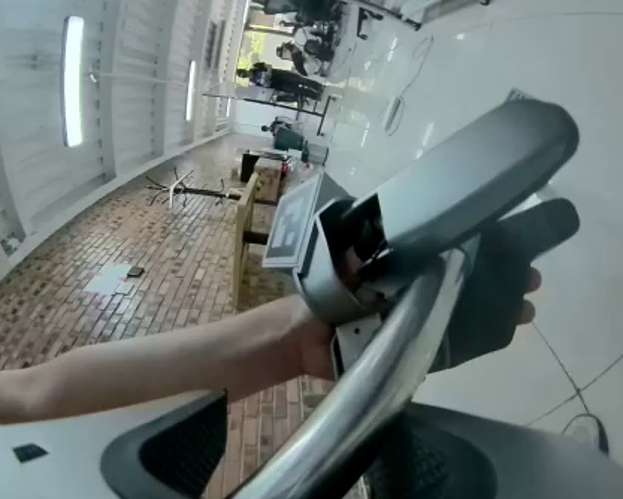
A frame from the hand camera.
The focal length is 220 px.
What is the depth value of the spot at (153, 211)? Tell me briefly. The spot at (153, 211) is at a depth of 1.97 meters.
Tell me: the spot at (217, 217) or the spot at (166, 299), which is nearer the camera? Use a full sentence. Comparing the spot at (217, 217) and the spot at (166, 299), the smaller distance from the camera belongs to the spot at (166, 299).
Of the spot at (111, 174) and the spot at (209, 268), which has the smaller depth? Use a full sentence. Between the spot at (111, 174) and the spot at (209, 268), the one more in the foreground is the spot at (209, 268).
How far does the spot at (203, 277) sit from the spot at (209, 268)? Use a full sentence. The spot at (203, 277) lies at a distance from the spot at (209, 268) of about 0.11 meters.
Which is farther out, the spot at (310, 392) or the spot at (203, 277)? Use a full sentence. Between the spot at (310, 392) and the spot at (203, 277), the object deeper in the scene is the spot at (203, 277).
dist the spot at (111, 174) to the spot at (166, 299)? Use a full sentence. Measured point to point, the spot at (111, 174) and the spot at (166, 299) are 2.77 meters apart.
